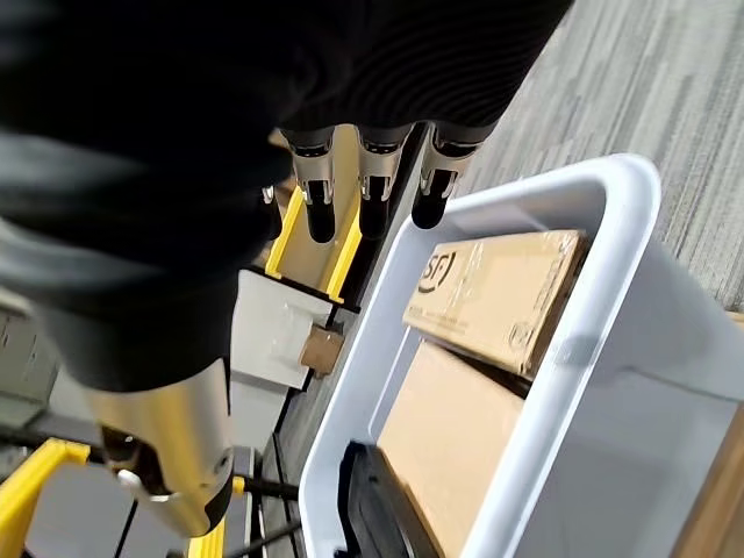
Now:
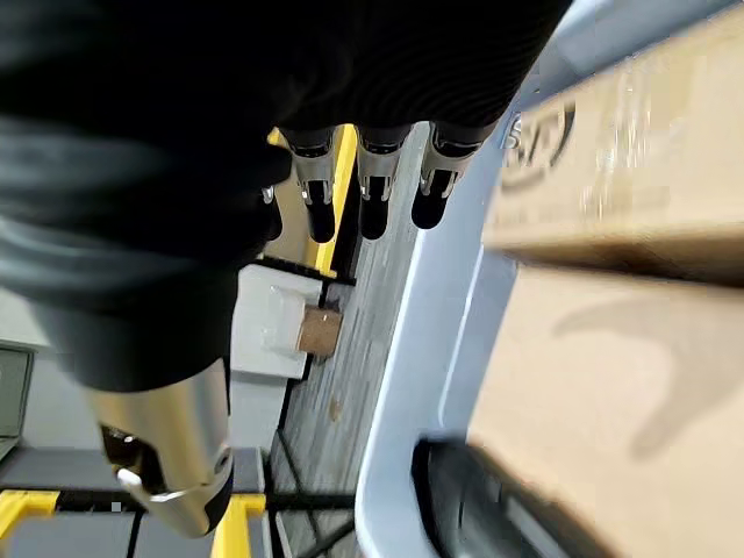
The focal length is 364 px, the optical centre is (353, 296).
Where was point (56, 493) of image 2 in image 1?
[88, 447]
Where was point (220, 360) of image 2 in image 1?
on the gripper
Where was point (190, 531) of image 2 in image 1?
on the gripper
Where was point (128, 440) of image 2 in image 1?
on the gripper
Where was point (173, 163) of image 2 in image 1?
on the gripper
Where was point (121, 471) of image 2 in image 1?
on the gripper
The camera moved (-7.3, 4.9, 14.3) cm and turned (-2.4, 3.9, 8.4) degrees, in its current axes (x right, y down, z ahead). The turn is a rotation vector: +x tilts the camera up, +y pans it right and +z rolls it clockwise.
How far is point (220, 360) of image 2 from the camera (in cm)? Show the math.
Match in image 1: it moves with the camera, so can't triangulate
Estimated depth ≈ 6.5 cm
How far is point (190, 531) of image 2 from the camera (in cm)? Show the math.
Match in image 1: it moves with the camera, so can't triangulate
Estimated depth ≈ 7.9 cm
